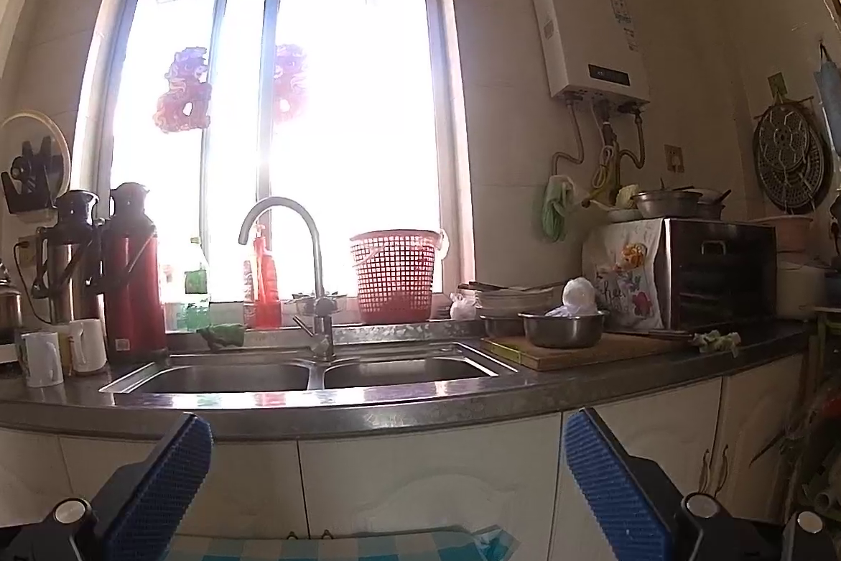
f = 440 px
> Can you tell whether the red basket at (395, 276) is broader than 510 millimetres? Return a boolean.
false
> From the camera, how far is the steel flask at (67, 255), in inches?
The depth is 33.0 inches.
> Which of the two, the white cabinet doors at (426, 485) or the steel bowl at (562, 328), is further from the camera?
That would be the steel bowl.
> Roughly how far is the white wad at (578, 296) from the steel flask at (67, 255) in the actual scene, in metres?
Straight line: 1.119 metres.
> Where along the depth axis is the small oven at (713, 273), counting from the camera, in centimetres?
I'd estimate 85.7 centimetres.
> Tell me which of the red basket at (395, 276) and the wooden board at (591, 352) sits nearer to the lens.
The wooden board is the nearer one.
